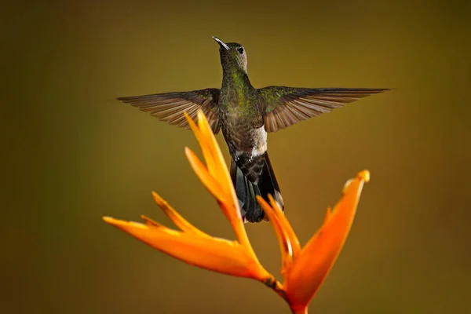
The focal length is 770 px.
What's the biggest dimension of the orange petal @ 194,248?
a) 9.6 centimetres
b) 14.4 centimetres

a

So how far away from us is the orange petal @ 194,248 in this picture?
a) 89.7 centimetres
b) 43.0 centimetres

b

